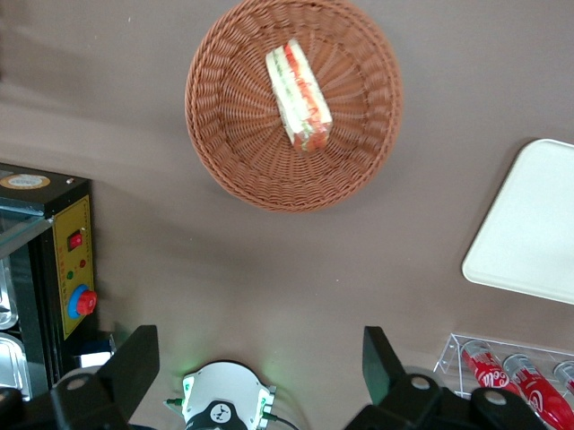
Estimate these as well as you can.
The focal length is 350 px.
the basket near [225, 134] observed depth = 530 mm
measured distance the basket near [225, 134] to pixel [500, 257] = 517 mm
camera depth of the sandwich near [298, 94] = 421 mm
